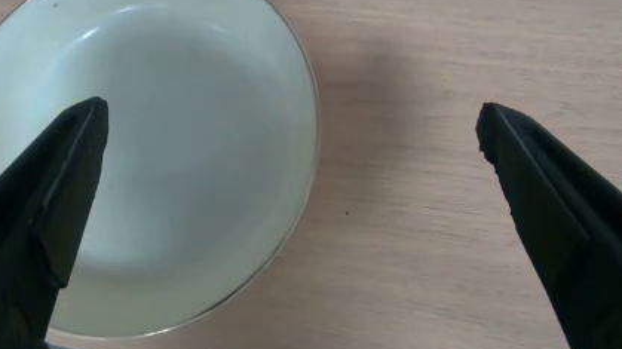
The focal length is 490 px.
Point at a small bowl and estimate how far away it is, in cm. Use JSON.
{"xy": [149, 33], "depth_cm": 21.3}
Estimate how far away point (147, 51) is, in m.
0.210
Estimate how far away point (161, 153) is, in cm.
19.2
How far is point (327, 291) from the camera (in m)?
0.168
